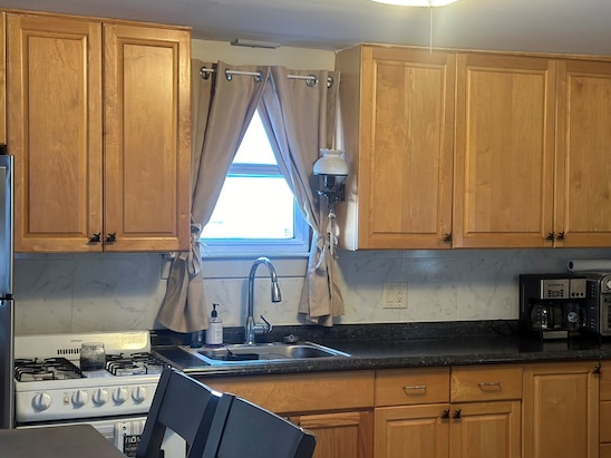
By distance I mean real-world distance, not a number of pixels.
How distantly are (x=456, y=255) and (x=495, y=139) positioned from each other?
2.08 ft

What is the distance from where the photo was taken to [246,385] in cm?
349

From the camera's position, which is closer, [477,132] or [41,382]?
[41,382]

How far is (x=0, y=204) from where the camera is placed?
10.1ft

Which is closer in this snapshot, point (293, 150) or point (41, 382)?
point (41, 382)

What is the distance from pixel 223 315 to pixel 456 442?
1133 millimetres

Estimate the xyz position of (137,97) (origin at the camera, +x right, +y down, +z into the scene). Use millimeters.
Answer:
(-638, -500, 3540)

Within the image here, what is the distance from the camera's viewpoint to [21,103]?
3370 mm

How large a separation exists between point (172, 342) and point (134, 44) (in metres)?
1.26

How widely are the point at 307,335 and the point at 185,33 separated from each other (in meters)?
1.43

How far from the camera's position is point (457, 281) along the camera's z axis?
444cm

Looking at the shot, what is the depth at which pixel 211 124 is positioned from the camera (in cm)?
391

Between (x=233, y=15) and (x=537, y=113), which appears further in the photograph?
(x=537, y=113)

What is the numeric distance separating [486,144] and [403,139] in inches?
15.6

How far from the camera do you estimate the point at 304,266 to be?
4191 millimetres

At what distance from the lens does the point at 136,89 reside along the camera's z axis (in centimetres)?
354

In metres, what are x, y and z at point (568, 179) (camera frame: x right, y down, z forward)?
(1.20, -0.22, 4.22)

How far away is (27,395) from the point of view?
3138 mm

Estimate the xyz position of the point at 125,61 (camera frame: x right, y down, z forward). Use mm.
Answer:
(-681, -632, 3524)

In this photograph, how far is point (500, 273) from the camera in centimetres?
451

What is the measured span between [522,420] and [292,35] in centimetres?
188
